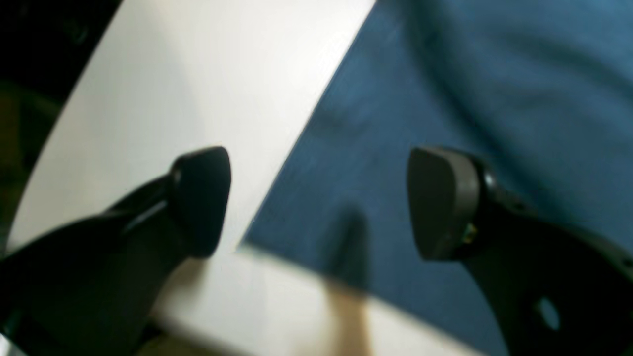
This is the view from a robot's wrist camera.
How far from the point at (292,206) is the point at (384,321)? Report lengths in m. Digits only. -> 0.088
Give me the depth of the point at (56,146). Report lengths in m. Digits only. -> 0.167
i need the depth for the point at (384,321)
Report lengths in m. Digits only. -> 0.160
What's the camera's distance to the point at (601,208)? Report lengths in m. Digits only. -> 0.166
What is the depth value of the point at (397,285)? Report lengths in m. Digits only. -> 0.162
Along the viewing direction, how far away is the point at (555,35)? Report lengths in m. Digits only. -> 0.182
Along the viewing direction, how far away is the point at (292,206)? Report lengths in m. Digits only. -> 0.166
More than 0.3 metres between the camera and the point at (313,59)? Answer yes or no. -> no
